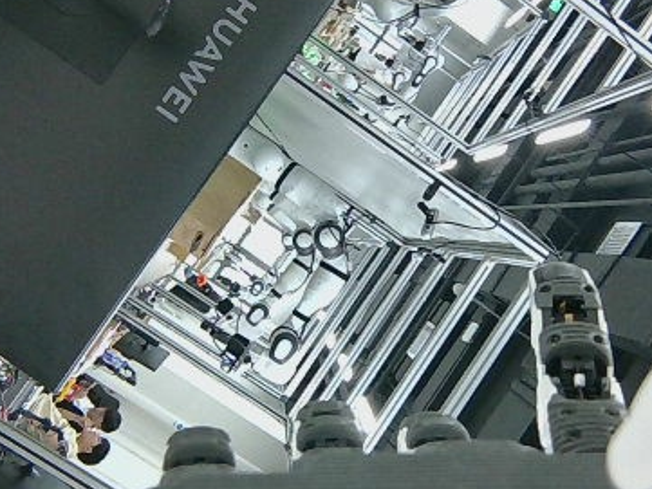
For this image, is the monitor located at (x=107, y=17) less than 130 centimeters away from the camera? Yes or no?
Yes.

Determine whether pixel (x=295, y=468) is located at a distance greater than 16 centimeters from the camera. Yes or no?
No.

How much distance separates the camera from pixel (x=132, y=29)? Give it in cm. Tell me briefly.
Pixel (x=132, y=29) lies at roughly 61.8 centimeters from the camera.

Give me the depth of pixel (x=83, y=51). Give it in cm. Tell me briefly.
The distance between the lens and pixel (x=83, y=51) is 62.0 centimeters.

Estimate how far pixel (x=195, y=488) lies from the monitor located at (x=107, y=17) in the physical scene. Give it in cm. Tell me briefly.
As the crow flies, the monitor located at (x=107, y=17) to pixel (x=195, y=488) is 57.7 centimeters.

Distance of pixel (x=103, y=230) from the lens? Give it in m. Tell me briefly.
Seen from the camera, pixel (x=103, y=230) lies at a depth of 0.618 meters.

